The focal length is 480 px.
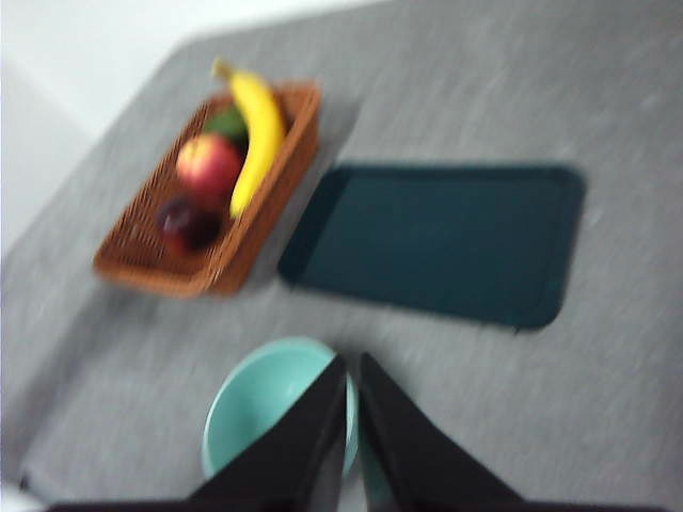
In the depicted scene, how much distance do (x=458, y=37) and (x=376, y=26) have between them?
147mm

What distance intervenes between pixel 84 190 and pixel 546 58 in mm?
688

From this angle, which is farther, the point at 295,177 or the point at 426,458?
the point at 295,177

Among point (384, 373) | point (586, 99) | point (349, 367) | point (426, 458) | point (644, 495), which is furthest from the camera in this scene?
point (586, 99)

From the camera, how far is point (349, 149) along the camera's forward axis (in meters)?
0.555

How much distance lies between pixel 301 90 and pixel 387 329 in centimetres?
30.1

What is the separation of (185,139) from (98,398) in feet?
1.033

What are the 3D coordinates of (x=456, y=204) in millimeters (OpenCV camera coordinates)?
(98, -47, 444)

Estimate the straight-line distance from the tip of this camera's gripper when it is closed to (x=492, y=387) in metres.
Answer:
0.252

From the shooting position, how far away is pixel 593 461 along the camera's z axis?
0.971 ft

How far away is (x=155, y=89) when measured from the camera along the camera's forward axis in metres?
0.874

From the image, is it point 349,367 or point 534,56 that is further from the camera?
point 534,56

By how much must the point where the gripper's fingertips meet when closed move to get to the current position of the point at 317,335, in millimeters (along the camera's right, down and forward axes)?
(-30, 43, 308)

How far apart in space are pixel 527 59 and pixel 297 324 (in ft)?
1.211

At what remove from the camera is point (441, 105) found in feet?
1.743

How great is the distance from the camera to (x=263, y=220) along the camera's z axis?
1.666 feet

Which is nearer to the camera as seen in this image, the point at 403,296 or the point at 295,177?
the point at 403,296

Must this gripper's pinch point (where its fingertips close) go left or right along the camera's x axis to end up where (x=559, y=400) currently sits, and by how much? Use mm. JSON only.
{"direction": "right", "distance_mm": 139}

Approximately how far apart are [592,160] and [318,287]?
10.47 inches

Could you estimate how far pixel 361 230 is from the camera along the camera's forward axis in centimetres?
47.6

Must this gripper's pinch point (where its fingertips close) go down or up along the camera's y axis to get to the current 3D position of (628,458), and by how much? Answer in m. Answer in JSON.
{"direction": "down", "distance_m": 0.093}

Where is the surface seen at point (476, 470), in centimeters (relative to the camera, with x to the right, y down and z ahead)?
(1.9, 3.2, 7.2)

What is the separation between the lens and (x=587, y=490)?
28.9cm

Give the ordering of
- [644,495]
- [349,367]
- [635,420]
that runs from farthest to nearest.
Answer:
[349,367]
[635,420]
[644,495]

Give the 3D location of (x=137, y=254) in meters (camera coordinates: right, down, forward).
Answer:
(-0.248, 0.000, 0.563)

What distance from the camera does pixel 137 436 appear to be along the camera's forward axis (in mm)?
452

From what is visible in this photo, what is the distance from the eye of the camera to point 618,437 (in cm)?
29.7
